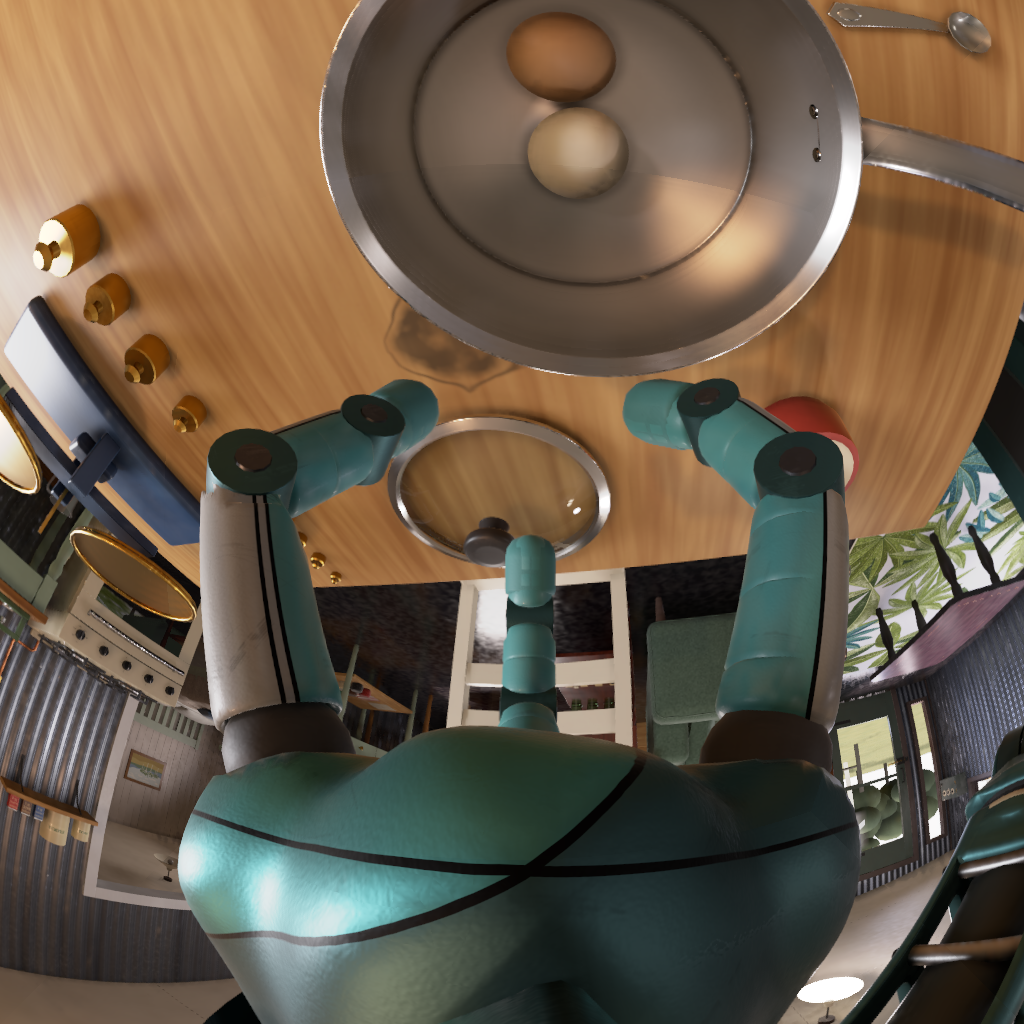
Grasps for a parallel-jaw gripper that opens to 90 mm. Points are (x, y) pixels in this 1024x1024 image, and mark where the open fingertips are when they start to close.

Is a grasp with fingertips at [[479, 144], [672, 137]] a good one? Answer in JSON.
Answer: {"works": true}

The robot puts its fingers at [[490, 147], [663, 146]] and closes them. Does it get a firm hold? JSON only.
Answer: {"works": true}

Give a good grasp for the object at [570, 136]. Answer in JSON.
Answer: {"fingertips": [[522, 196], [634, 113]]}

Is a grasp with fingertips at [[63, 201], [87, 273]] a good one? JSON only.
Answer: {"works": true}

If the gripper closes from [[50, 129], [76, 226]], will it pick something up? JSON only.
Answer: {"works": false, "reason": "finger_hits_object"}

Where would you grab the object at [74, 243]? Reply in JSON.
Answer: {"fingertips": [[57, 200], [83, 280]]}

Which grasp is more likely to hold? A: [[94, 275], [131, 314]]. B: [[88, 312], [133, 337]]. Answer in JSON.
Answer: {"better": "A", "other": "slips"}

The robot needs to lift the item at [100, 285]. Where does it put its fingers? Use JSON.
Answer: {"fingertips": [[97, 266], [127, 325]]}

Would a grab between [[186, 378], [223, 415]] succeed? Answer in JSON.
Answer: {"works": false, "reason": "misses"}

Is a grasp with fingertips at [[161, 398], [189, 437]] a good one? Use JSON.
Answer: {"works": false, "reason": "misses"}

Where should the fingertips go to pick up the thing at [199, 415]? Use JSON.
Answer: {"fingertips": [[174, 391], [204, 432]]}

